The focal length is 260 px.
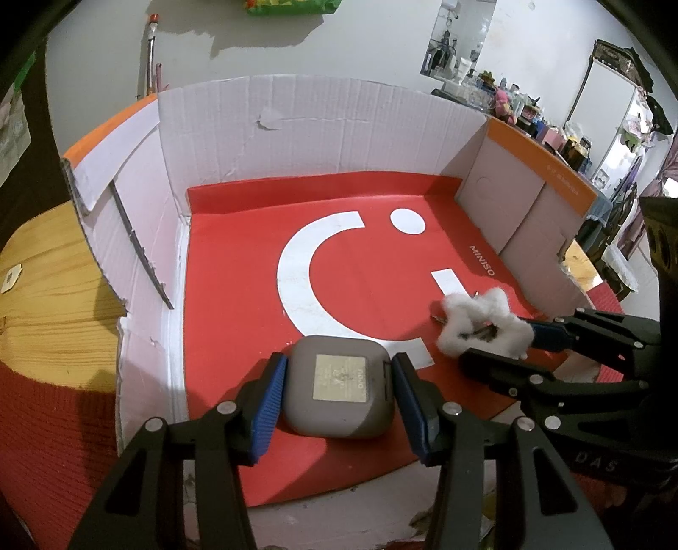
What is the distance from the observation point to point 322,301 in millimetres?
156

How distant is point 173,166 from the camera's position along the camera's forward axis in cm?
14.1

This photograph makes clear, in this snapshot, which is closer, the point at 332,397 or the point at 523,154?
the point at 332,397

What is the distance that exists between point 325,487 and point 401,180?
0.780 feet

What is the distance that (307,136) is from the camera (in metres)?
0.166

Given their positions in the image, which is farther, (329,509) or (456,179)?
(456,179)

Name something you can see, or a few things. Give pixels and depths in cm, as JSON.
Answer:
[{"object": "pale label", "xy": [339, 383], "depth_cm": 10.5}, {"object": "open white cardboard box", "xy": [339, 127], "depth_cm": 16.7}]

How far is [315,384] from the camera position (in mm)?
103

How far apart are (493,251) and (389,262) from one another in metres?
0.115

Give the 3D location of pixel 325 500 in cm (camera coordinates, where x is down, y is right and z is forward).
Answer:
(8.9, -0.6, 8.6)

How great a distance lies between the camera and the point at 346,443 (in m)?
0.106

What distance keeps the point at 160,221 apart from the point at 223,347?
88mm

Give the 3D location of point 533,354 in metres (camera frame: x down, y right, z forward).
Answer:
(0.044, 0.139, 0.145)

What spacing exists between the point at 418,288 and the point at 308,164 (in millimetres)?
126

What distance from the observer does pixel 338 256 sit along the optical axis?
0.181 m

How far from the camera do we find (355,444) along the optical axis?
4.20 inches

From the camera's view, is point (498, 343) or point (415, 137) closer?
point (498, 343)

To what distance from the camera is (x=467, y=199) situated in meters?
0.237
